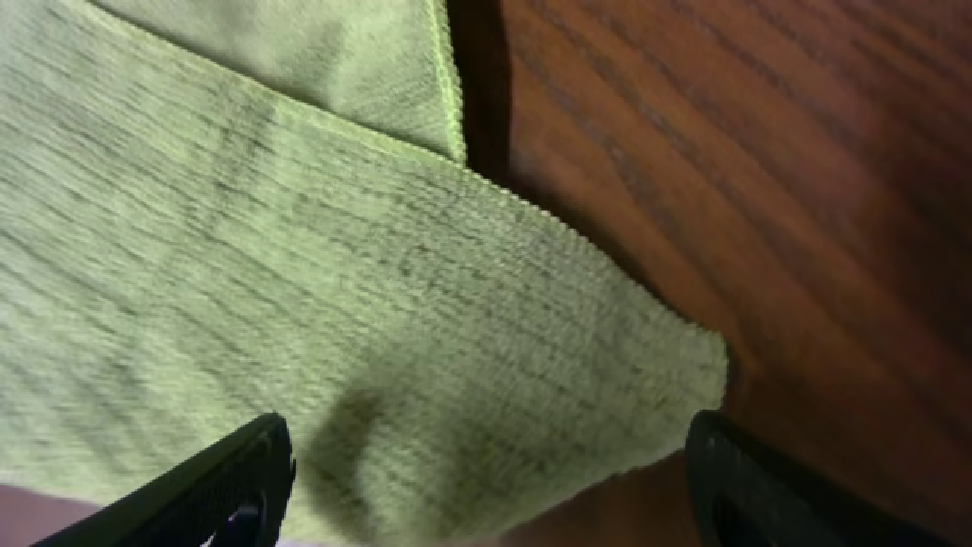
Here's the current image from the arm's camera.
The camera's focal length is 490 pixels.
offset from gripper axis to the cloth at <265, 257>: left: 66 mm / up: 13 mm
the cloth at <265, 257> camera distance: 150 mm
